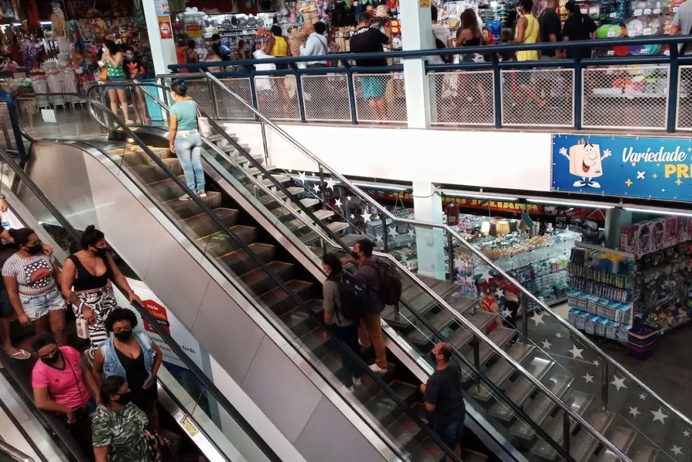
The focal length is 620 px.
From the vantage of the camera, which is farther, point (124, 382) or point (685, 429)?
point (685, 429)

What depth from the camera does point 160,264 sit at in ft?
23.1

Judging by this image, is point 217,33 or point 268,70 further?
point 217,33

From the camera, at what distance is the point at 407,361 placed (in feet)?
21.2

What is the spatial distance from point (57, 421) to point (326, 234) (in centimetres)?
357

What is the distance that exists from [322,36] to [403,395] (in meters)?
5.41

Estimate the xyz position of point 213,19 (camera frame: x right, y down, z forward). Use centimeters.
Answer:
(-285, -453, 1327)

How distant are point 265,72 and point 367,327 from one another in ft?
16.0

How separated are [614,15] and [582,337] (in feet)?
17.8

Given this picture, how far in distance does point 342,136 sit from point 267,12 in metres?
6.79

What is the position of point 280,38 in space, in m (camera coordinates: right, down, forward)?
(-1.06, -3.13, 10.03)

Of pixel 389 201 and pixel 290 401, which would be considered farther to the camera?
pixel 389 201

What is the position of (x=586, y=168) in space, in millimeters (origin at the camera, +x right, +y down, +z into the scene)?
(2558, -665, 6555)

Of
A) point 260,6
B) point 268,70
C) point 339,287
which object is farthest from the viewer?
point 260,6

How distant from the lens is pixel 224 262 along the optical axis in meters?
6.61

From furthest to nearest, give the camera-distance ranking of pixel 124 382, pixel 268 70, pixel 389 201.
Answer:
pixel 389 201, pixel 268 70, pixel 124 382

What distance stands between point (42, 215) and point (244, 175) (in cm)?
250

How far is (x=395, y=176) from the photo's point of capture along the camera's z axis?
8.14 meters

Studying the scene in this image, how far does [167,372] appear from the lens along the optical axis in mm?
5371

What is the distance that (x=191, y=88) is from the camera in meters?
9.57

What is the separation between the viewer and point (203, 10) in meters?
13.1

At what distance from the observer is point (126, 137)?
24.1ft

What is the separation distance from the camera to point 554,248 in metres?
11.7
